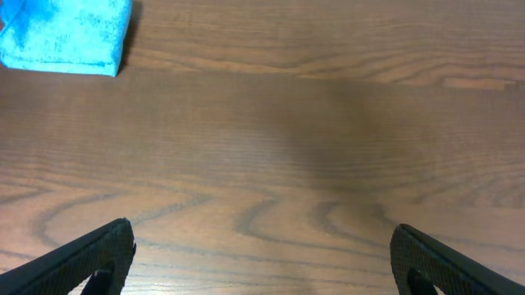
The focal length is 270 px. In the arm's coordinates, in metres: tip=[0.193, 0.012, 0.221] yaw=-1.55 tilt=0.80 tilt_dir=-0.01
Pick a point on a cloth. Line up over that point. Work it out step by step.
Cloth: pixel (62, 35)
Spot straight below the gripper: (252, 248)
Gap right in the picture ≈ -0.258 m
Gap up in the picture ≈ 0.259 m
Picture right, in the arm's axes = (cos(yaw), sin(yaw)) = (cos(-1.55), sin(-1.55)) = (0.021, -1.000)
Picture up, in the arm's axes = (-sin(yaw), cos(yaw)) = (1.000, 0.021)
Move = gap right · picture right + gap up · picture up = -0.258 · (0.021, -1.000) + 0.259 · (1.000, 0.021) = (0.254, 0.263) m
New position = tip + move = (0.193, 0.012) + (0.254, 0.263) = (0.447, 0.275) m
Distance to move = √(0.254² + 0.263²) = 0.366 m
Lined up to begin with (within 0.02 m)? 0.366 ≥ 0.02, so no
